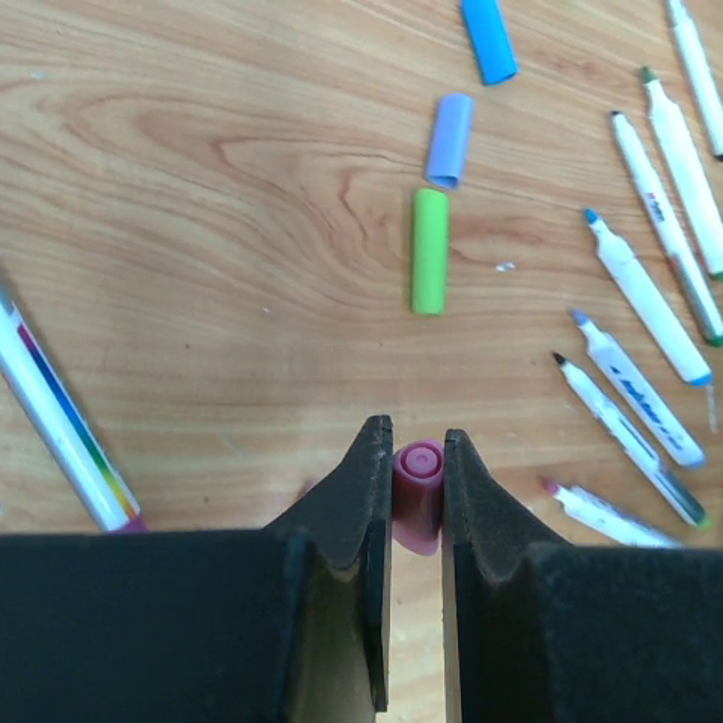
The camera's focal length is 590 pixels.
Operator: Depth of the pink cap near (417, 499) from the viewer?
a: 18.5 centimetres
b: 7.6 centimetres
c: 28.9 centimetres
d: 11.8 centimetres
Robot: d: 11.8 centimetres
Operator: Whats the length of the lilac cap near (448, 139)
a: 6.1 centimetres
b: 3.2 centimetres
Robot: b: 3.2 centimetres
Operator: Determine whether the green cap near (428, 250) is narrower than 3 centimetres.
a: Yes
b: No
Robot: a: Yes
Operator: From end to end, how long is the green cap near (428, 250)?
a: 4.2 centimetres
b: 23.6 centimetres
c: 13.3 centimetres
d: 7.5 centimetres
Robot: a: 4.2 centimetres
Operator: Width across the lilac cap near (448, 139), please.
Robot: 1.3 centimetres
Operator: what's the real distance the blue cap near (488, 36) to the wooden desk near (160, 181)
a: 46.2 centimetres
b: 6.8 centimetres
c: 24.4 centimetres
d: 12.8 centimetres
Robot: d: 12.8 centimetres
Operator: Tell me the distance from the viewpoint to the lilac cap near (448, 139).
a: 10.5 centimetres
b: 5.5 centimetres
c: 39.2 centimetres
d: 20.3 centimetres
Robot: d: 20.3 centimetres
